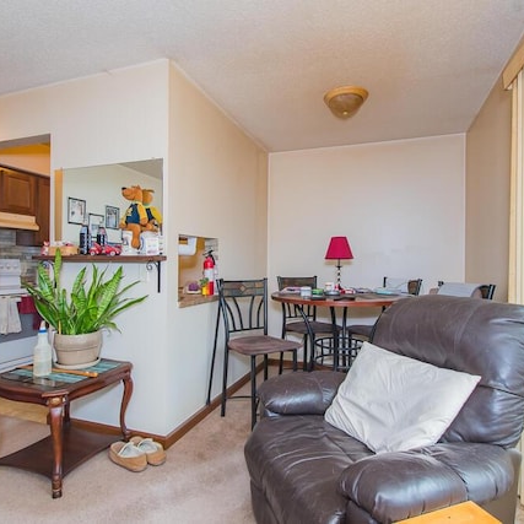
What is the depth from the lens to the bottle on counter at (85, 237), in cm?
246.7
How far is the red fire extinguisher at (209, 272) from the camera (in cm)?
292.0
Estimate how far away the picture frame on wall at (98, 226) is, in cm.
257.0
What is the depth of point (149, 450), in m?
2.090
